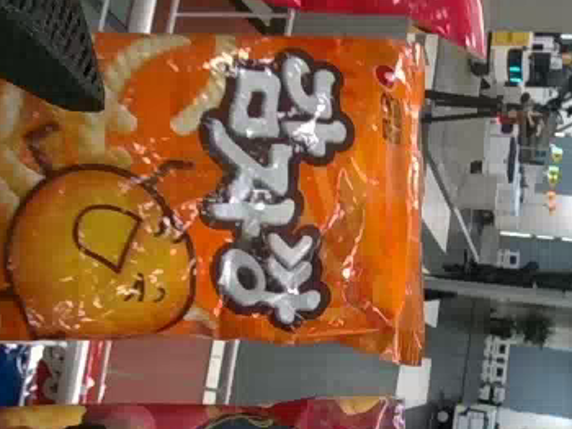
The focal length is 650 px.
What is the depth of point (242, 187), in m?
0.277
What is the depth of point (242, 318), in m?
0.293
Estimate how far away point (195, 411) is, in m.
0.280
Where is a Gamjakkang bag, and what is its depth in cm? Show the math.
Location: (182, 203)
Edges: (165, 34), (167, 329)
Apparent size = sqrt((167 - 165)**2 + (329 - 34)**2) = 295 px
Physical size ~ 12.7 cm
Distance from the camera = focal length * physical size / apparent size = 650 * 12.7 / 295 = 28.0 cm
